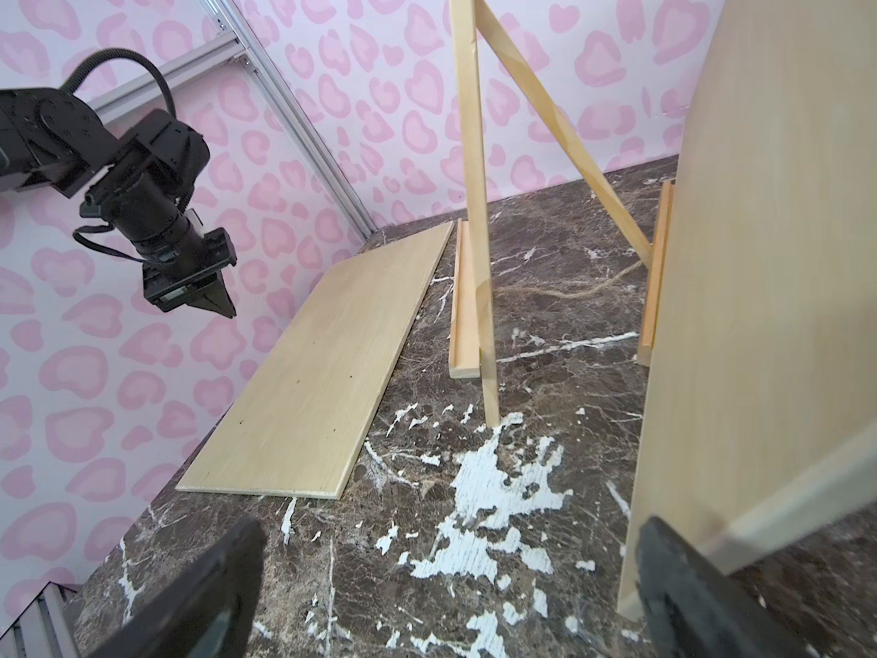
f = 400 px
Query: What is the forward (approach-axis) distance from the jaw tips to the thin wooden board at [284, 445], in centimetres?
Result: Estimated 29.2 centimetres.
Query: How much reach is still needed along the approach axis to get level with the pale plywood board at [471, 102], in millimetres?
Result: The pale plywood board at [471, 102] is 185 millimetres ahead.
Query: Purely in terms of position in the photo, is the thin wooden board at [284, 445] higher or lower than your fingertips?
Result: In the photo, the thin wooden board at [284, 445] appears higher than the fingertips.
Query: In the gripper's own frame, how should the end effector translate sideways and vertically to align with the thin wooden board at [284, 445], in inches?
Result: The in-plane displacement from the gripper axis to the thin wooden board at [284, 445] amounts to 7.6 inches to the left and 10.0 inches down.
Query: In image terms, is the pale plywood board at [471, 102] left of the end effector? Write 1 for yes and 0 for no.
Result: 0
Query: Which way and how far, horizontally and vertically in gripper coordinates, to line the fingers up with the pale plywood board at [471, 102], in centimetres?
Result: In the tool frame, pointing the fingers straight at the pale plywood board at [471, 102] calls for a shift of 1.2 centimetres to the right and 8.5 centimetres up.
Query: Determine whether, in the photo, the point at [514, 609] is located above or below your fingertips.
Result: In the photo, the point at [514, 609] is below the fingertips.
